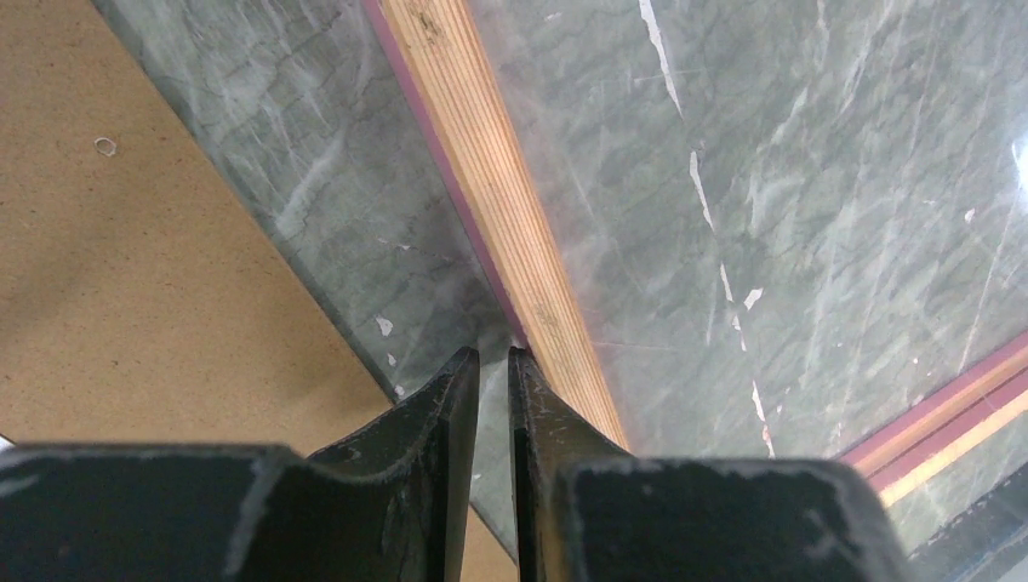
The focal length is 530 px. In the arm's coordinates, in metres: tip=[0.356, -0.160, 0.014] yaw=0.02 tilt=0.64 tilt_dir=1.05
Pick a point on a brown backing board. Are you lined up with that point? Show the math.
Brown backing board: at (172, 344)
Where the gripper would land if it went straight down: (486, 349)
Error right in the image ≈ -0.077 m
Error up in the image ≈ 0.016 m
Image right, in the arm's axes = (cos(yaw), sin(yaw)) = (cos(0.02), sin(0.02)) = (1.000, 0.020)
Image up, in the arm's axes = (-sin(yaw), cos(yaw)) = (-0.020, 1.000)
Move = error right · image right + error up · image up = -0.077 · (1.000, 0.020) + 0.016 · (-0.020, 1.000) = (-0.077, 0.014) m
Target = tip + move = (0.356, -0.160) + (-0.077, 0.014) = (0.279, -0.146) m
Length of the move = √((-0.077)² + 0.014²) = 0.078 m
Lined up (within 0.02 m)? 0.078 ≥ 0.02, so no
